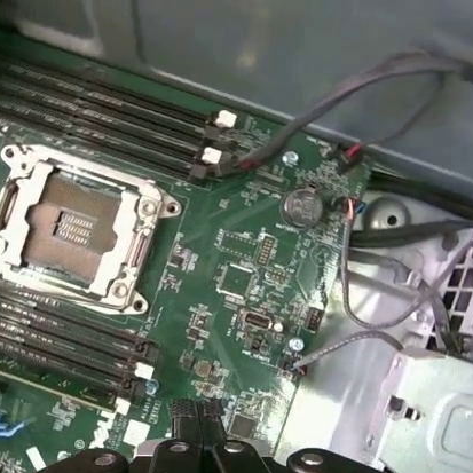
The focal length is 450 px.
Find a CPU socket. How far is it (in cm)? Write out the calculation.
Location: (73, 222)
Endpoints: (52, 295), (97, 163)
Size in pixels = sqrt((97 - 52)^2 + (295 - 163)^2) = 139 px
Physical size ≈ 7.7 cm
Distance from the camera = focal length * physical size / size in pixels = 450 * 7.7 / 139 = 24.9 cm
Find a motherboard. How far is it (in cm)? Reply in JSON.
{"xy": [40, 269], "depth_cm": 24.8}
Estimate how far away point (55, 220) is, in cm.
24.7
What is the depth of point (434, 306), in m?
0.25
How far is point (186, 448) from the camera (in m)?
0.11
